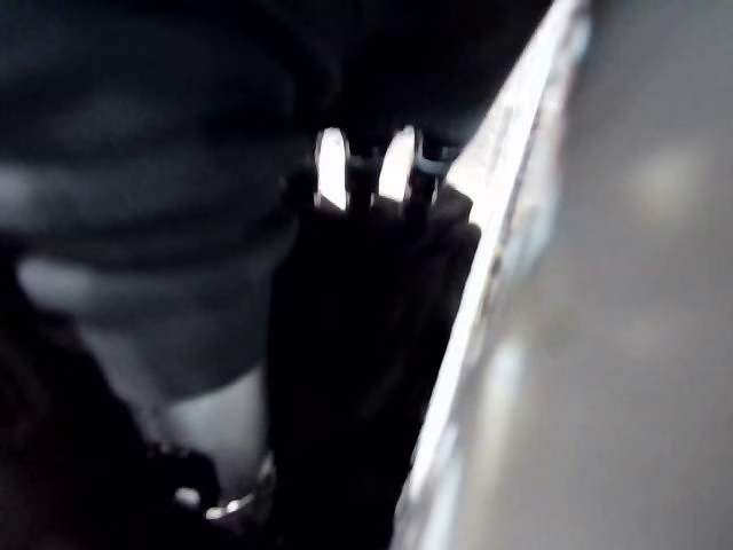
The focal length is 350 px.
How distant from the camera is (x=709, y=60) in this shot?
0.074m

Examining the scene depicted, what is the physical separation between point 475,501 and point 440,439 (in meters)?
0.014

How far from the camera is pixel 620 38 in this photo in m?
0.092

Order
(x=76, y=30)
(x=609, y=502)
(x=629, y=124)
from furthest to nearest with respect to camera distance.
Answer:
(x=629, y=124) > (x=609, y=502) > (x=76, y=30)

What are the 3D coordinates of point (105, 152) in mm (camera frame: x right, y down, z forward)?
(-26, -14, 36)

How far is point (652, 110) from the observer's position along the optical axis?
80mm

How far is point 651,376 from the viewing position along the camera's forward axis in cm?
6.3

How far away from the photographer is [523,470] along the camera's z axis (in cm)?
7.1

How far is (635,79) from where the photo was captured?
0.281ft

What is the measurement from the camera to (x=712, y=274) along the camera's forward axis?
0.063 m

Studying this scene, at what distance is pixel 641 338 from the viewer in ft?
0.218

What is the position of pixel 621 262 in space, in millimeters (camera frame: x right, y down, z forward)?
(56, -5, 74)

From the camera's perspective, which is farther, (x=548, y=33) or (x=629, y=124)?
(x=548, y=33)

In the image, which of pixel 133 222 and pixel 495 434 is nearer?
pixel 133 222

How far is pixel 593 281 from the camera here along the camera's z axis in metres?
0.076

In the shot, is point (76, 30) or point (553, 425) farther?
point (553, 425)

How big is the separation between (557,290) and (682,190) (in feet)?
0.100

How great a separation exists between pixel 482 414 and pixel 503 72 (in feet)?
0.242

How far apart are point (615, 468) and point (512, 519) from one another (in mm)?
22

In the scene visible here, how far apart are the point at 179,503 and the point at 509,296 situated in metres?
0.078

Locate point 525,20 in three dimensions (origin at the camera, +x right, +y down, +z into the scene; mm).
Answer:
(33, -52, 67)

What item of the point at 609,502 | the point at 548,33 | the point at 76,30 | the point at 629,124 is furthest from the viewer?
the point at 548,33

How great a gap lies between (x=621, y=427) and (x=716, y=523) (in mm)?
18
